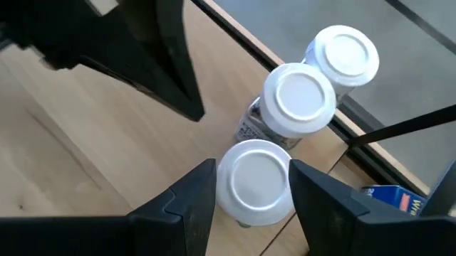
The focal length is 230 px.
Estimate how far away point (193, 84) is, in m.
0.13
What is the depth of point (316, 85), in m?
0.14
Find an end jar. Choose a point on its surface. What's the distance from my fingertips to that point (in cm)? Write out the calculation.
Where the fingertips would meet: pixel (254, 168), depth ≈ 10.9 cm
End jar: pixel (254, 180), depth ≈ 12.1 cm
Ahead = object depth - fingertip depth = 12.1 - 10.9 = 1.2 cm
Right of the fingertips ≈ 0.1 cm
Down from the fingertips ≈ 0.8 cm
Straight-line distance = √(ahead² + right² + down²) = √(1.2² + 0.1² + 0.8²) = 1.4 cm
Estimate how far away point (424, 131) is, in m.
1.23
